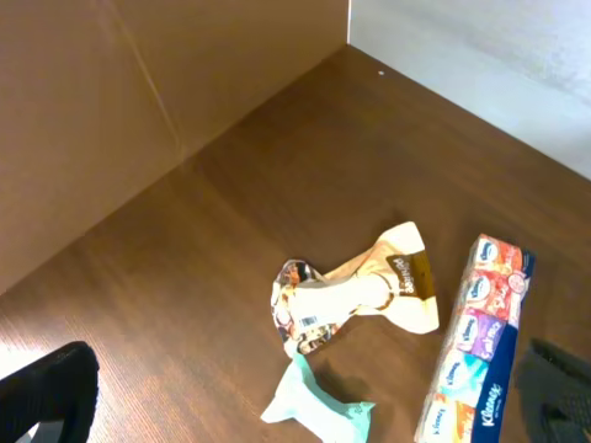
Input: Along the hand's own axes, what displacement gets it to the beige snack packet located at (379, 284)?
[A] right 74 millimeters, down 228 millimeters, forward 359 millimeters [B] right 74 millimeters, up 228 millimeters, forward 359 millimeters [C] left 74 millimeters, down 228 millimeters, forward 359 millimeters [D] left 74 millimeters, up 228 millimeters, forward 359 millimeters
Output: [A] right 74 millimeters, down 228 millimeters, forward 359 millimeters
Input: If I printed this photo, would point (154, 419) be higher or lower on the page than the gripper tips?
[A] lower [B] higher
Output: [A] lower
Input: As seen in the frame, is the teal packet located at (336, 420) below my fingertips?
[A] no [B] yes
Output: [B] yes
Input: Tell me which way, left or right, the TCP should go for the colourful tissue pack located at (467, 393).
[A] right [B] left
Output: [A] right
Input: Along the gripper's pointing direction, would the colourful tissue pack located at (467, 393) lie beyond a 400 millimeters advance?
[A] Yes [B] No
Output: [B] No
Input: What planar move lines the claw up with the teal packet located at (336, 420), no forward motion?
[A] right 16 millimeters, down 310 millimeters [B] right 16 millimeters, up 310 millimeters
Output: [A] right 16 millimeters, down 310 millimeters
